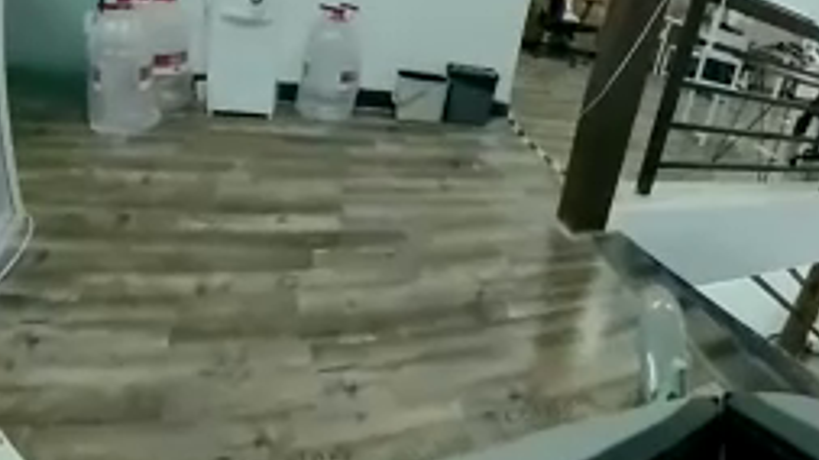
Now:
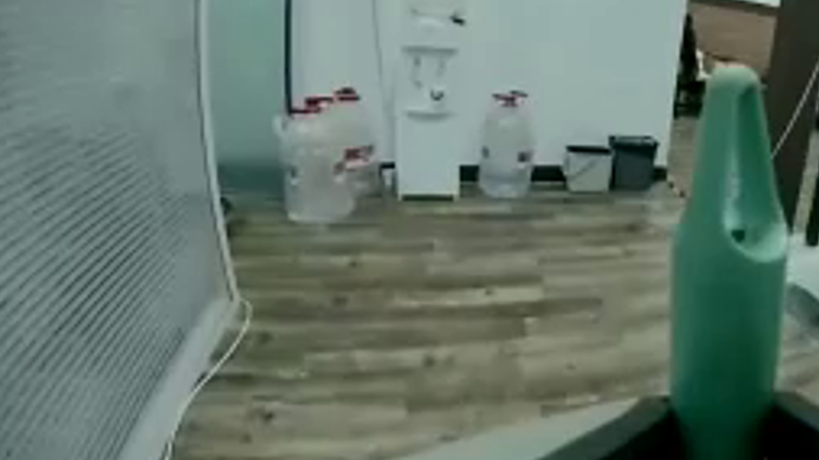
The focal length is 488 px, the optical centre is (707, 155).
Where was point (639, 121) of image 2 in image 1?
[481, 51]
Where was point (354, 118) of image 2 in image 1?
[169, 19]
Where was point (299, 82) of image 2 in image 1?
out of view
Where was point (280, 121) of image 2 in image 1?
[90, 17]
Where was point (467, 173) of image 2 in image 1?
[285, 90]
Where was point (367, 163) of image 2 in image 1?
[178, 72]
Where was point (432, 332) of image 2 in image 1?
[212, 257]
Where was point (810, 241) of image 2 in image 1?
[642, 190]
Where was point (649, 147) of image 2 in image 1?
[489, 79]
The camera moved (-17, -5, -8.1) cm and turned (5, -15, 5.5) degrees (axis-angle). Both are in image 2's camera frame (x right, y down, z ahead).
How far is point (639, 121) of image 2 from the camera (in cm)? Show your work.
Same point in image 1: (481, 51)
Lens distortion: too large to triangulate
Depth ≈ 291.7 cm
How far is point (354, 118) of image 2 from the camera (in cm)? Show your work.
Same point in image 1: (169, 19)
Lens distortion: too large to triangulate
Depth ≈ 199.8 cm
